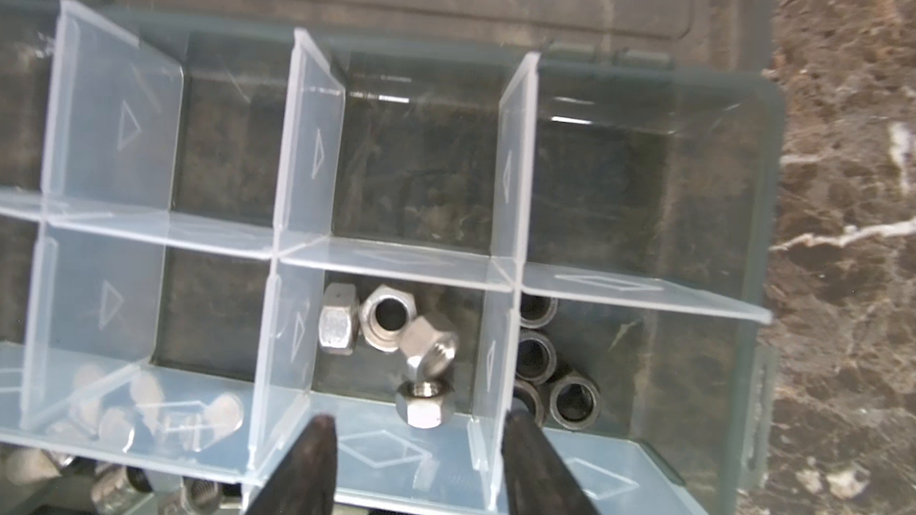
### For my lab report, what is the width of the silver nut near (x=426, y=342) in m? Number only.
0.02

